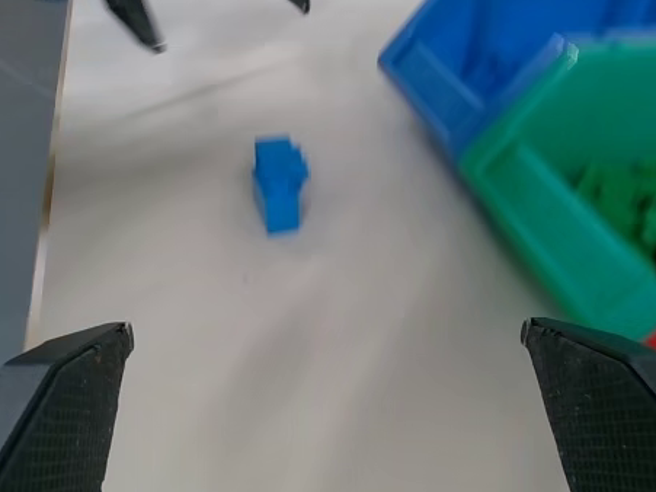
1. in the frame, does the blue block near <280, 173> sit left or right of the blue bin near <490, 28>?
Left
2. If the robot picked up the blue bin near <490, 28>, which way would it have to carry it in the image to reach the blue block near <280, 173>, down or up?
Down
3. Would a 4.5 centimeters gap between the fingers be wide enough for the blue block near <280, 173>?
Yes
